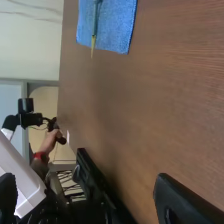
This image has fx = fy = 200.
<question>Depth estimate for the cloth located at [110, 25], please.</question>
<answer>Estimated at 39.8 cm.</answer>
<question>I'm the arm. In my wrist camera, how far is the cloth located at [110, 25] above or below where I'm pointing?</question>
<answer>Estimate: 3.7 cm up.</answer>
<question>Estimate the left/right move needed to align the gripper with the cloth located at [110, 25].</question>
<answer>4.4 cm right.</answer>
